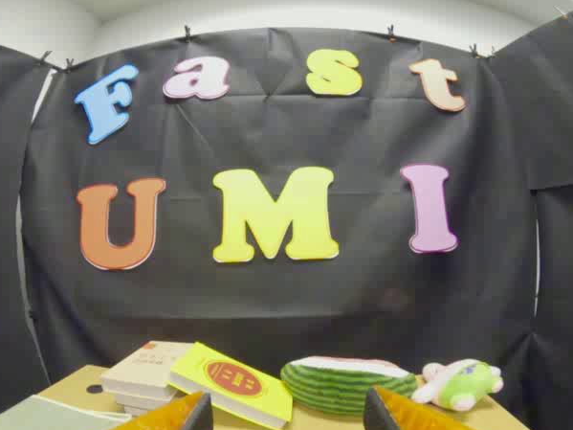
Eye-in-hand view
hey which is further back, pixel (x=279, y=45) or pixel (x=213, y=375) pixel (x=279, y=45)
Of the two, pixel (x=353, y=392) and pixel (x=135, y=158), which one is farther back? pixel (x=135, y=158)
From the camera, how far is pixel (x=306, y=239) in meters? 0.829
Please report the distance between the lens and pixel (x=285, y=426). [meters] 0.490
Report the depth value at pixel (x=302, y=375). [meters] 0.544
